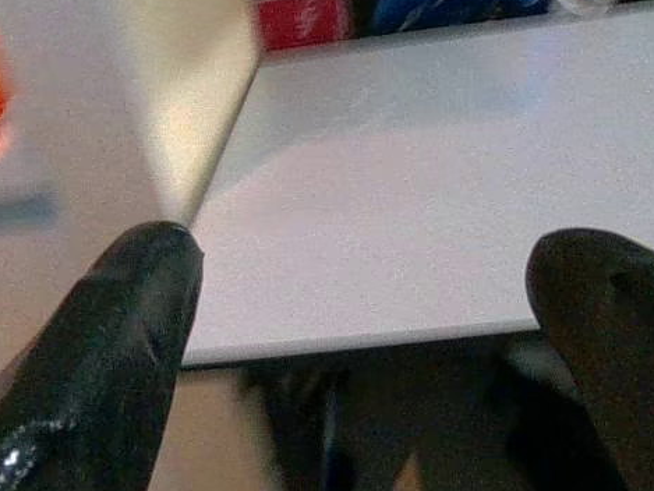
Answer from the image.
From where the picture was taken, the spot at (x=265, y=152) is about 0.518 m away.
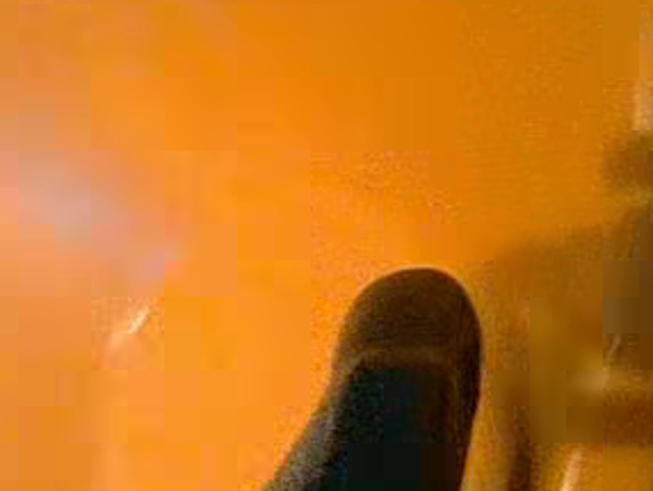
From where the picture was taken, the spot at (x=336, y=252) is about 0.155 m away.
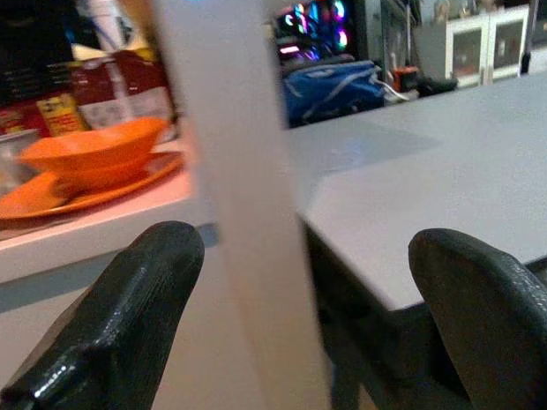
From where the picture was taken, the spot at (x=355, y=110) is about 1.008 m away.
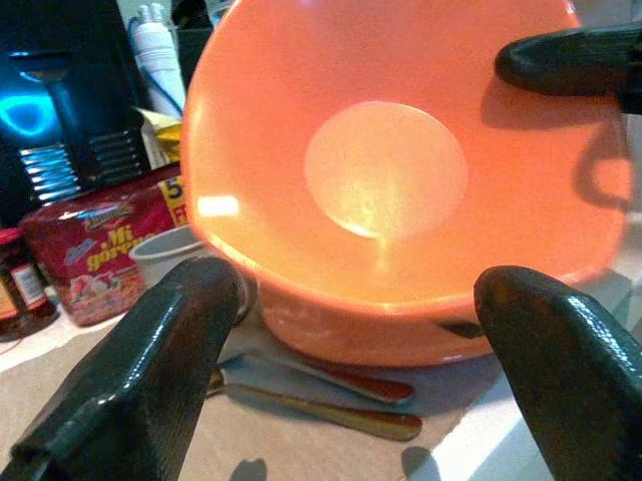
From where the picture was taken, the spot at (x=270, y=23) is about 0.221 m away.
